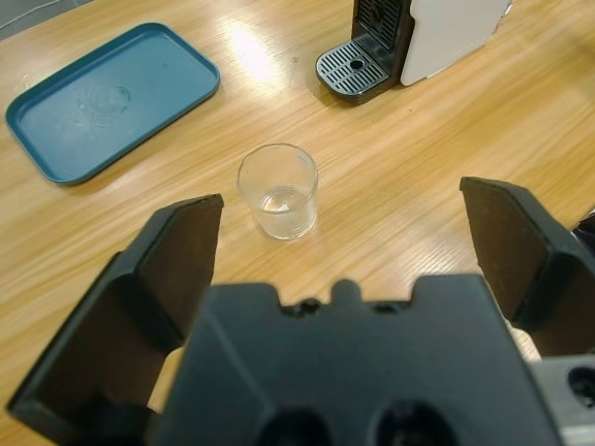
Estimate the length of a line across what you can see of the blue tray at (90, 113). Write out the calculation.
True size ≈ 24.2 cm
Opposite edges: (28, 154), (189, 45)
Size in pixels = √((189 − 28)² + (154 − 45)²) = 194 px
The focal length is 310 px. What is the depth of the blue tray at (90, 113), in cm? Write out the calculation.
Depth = focal length × true size / size in pixels = 310 × 24.2 / 194 = 38.7 cm
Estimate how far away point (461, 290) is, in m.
0.056
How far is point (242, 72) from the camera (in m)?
0.425
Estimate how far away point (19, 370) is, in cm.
27.6
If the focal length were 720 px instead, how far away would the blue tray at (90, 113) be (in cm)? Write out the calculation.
Depth = focal length × true size / size in pixels = 720 × 24.2 / 194 = 89.8 cm
